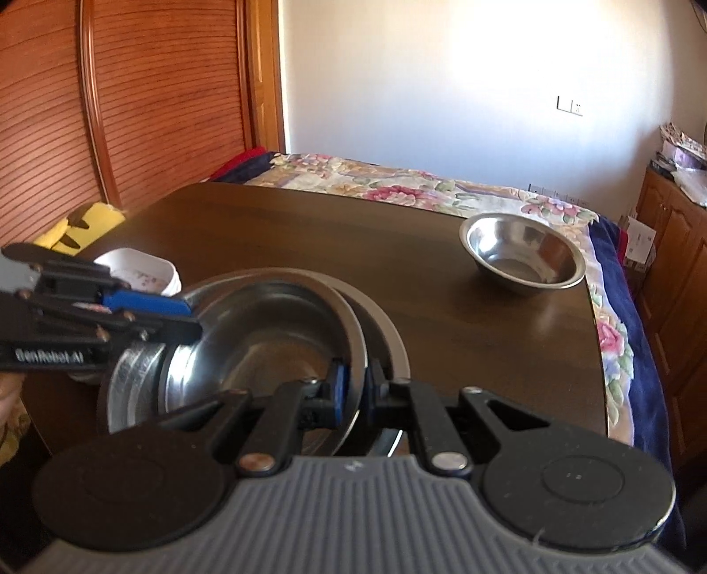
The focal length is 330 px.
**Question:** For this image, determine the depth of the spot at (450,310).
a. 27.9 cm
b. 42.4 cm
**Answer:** a.

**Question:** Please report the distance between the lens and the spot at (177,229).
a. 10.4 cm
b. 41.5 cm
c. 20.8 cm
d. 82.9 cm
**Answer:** b.

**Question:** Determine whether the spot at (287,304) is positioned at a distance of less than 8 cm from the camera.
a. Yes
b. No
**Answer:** b.

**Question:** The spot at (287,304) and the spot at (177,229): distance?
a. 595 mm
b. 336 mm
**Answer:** b.

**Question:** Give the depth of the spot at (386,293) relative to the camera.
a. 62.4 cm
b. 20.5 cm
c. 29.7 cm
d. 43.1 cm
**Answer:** c.

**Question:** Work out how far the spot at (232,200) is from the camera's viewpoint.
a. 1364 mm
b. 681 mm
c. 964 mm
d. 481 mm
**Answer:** d.

